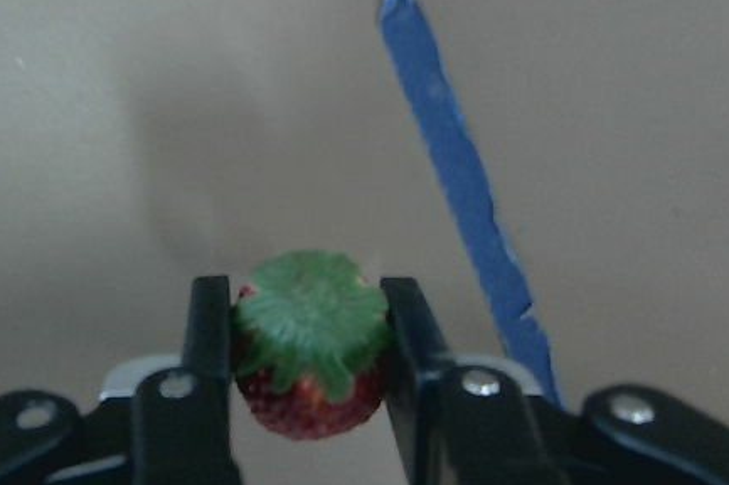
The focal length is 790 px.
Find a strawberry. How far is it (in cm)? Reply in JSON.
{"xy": [310, 319], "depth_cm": 14.4}
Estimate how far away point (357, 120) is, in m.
0.162
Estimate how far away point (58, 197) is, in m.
0.164
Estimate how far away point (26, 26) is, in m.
0.155
